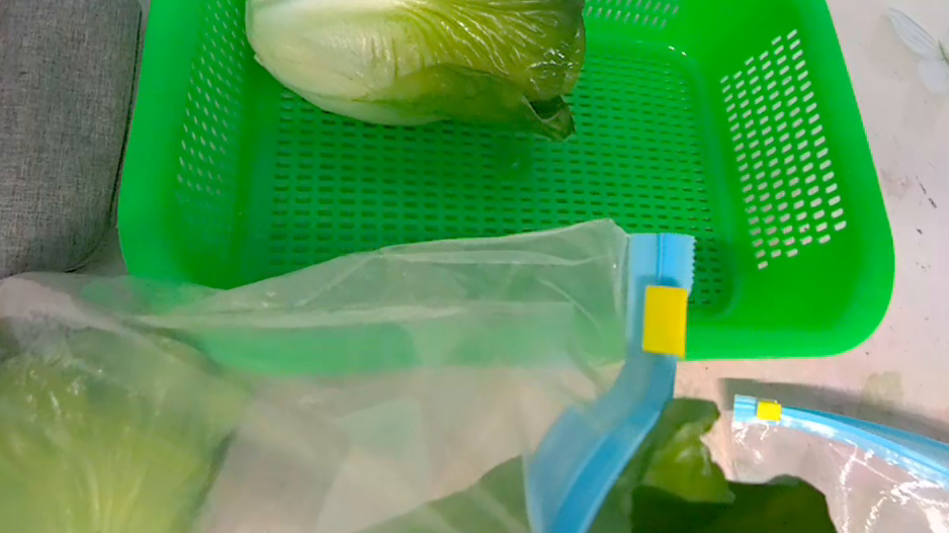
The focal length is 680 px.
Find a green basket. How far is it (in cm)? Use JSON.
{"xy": [716, 145], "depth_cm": 46.7}
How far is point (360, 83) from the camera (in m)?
0.350
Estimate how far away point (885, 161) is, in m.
0.545
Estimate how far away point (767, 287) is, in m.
0.405
